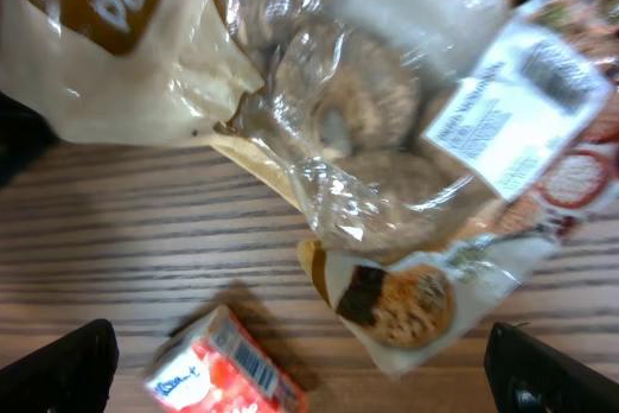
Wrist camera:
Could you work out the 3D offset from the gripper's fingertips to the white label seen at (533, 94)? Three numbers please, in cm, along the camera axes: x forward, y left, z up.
2.8, -7.5, 6.8

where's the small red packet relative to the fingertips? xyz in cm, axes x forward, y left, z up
8.3, 4.0, -4.7

